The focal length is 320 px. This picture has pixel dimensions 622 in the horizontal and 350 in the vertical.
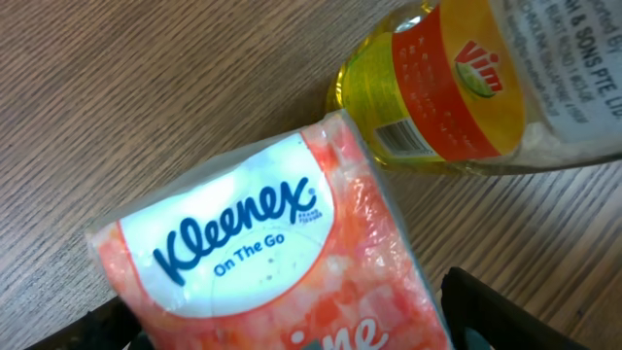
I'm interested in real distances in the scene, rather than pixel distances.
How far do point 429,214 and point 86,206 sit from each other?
18.3 cm

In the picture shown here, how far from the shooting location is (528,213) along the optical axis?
0.202 m

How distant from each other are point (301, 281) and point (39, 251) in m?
0.155

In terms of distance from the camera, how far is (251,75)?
0.539ft

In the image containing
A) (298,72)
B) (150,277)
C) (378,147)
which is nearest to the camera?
(150,277)

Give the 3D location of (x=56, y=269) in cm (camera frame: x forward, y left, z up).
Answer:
(14.9, 12.2, -4.5)

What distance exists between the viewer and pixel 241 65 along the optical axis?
0.535ft

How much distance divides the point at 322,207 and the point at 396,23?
0.235 ft

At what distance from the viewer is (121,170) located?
0.503 feet

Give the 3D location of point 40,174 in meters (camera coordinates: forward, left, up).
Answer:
(0.146, 0.127, 0.001)

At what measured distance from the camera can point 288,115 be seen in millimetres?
169

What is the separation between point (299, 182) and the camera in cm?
6.1

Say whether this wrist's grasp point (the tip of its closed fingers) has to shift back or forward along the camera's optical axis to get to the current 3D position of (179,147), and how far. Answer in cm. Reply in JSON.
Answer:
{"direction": "forward", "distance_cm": 6.3}

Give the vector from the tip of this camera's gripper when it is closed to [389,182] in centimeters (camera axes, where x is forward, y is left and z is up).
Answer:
(8.6, -4.5, 3.0)

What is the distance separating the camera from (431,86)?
0.085m

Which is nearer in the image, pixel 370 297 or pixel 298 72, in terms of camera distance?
pixel 370 297

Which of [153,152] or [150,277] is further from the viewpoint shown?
[153,152]

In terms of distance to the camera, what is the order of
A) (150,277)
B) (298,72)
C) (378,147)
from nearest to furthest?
(150,277), (378,147), (298,72)

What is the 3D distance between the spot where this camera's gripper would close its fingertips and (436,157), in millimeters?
60

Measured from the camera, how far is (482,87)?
0.229ft

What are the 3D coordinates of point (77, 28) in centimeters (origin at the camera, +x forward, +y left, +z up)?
(14.8, 11.1, 7.0)

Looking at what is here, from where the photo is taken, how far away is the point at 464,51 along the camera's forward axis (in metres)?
0.070

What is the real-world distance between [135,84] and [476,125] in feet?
0.497

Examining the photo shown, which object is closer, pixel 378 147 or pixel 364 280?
pixel 364 280

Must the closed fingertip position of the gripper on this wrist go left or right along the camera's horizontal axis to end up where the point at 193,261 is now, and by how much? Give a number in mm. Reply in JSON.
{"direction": "left", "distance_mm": 20}

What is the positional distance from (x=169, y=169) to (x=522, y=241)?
0.217 m

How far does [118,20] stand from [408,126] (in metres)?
0.146
